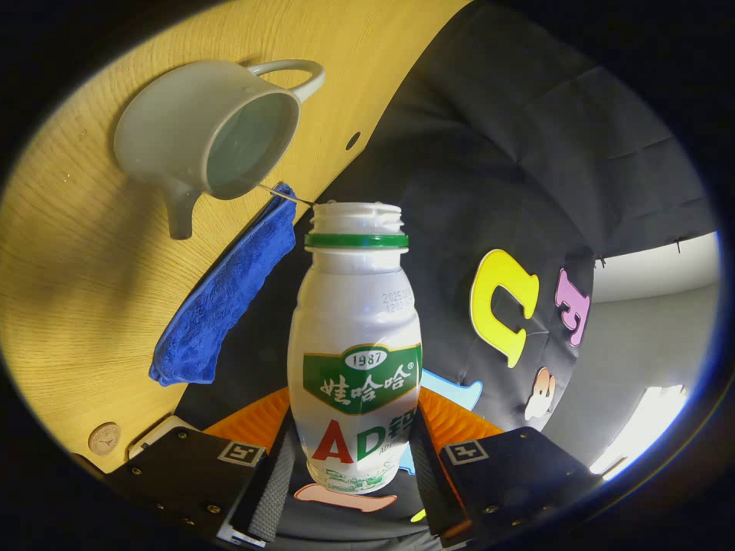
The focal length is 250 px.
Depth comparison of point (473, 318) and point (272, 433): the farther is point (473, 318).
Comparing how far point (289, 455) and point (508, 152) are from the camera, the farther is point (508, 152).
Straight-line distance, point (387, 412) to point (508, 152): 855 mm.
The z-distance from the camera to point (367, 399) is 74 mm.
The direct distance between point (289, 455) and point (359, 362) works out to 66 mm.
